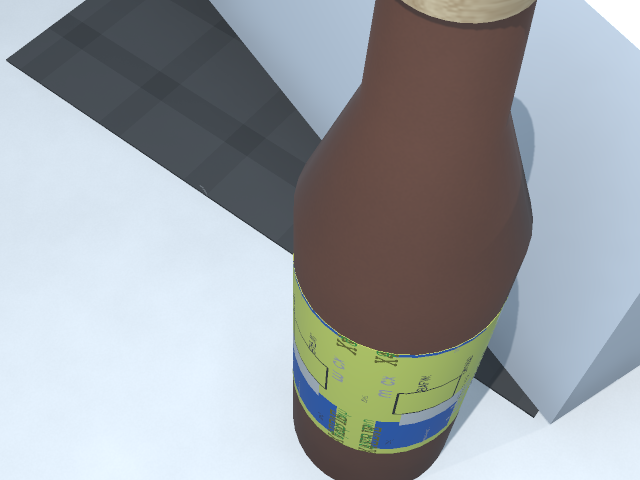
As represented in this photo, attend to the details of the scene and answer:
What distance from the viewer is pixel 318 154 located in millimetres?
210

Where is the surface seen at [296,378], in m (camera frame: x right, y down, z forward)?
(-0.008, 0.045, 0.289)

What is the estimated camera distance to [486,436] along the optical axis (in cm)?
33.4

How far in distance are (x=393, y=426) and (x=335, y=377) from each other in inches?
1.19

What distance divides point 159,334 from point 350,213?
0.177 metres

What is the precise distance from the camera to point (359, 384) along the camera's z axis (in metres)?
0.246

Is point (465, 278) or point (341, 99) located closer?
point (465, 278)

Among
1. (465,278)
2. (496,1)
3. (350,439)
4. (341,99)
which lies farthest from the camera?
(341,99)

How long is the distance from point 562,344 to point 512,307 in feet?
0.084

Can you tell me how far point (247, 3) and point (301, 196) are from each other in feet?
0.722

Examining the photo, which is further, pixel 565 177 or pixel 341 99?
pixel 341 99

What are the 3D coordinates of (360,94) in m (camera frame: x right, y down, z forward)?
(0.009, -0.031, 0.187)

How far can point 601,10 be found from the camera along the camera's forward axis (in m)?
0.213

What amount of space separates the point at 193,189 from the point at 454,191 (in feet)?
0.733

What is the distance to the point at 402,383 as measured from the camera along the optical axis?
240 mm

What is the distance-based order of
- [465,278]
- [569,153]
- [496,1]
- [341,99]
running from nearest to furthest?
[496,1] → [465,278] → [569,153] → [341,99]

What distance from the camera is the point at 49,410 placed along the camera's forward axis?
0.335 metres

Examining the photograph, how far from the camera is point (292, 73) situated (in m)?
0.401

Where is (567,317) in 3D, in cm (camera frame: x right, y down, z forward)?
(8.1, 2.5, 28.9)

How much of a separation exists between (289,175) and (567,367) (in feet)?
0.502

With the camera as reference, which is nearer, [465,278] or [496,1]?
[496,1]

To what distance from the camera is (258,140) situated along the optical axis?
15.98 inches

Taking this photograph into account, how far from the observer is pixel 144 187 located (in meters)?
0.391
